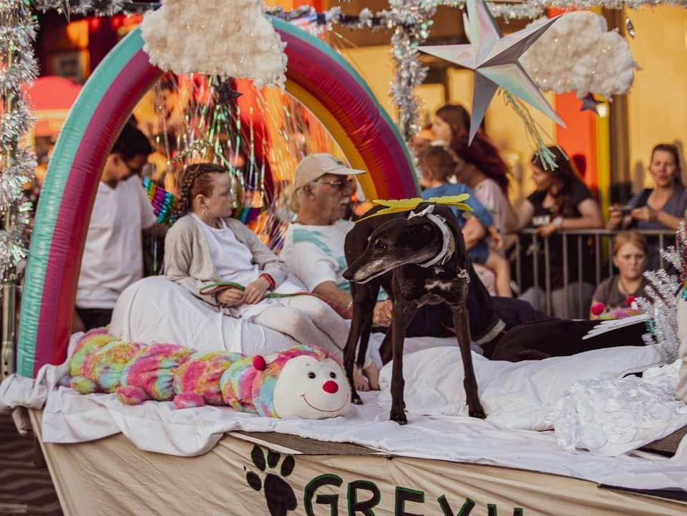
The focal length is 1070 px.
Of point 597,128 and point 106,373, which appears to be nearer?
point 106,373

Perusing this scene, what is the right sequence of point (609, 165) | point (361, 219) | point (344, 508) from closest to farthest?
point (344, 508) < point (361, 219) < point (609, 165)

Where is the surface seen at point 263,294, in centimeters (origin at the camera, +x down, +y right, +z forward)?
(17, -37, 495)

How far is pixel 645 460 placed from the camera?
320cm

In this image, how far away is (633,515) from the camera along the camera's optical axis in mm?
2924

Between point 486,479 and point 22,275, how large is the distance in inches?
105

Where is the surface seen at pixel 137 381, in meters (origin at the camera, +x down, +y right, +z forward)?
(0.51, -0.85, 4.44)

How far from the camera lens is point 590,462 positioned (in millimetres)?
3200

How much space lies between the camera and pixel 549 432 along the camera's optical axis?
12.0ft

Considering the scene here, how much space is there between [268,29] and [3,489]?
2635 millimetres

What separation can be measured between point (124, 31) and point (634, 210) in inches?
252

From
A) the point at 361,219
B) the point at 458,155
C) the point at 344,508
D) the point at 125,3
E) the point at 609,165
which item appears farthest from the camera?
the point at 609,165

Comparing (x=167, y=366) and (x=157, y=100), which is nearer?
(x=167, y=366)

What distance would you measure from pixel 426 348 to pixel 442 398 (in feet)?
2.57

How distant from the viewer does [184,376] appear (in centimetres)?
434

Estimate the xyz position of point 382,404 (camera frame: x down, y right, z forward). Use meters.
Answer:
(0.59, 0.16, 4.31)

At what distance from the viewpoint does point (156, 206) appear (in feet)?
16.9

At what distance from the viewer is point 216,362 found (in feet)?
14.2

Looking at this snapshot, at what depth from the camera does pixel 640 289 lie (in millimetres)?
6181

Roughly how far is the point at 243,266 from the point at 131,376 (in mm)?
915

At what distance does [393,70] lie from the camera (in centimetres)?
650

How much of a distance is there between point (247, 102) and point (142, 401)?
2329 mm

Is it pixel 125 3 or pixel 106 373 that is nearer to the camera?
pixel 106 373
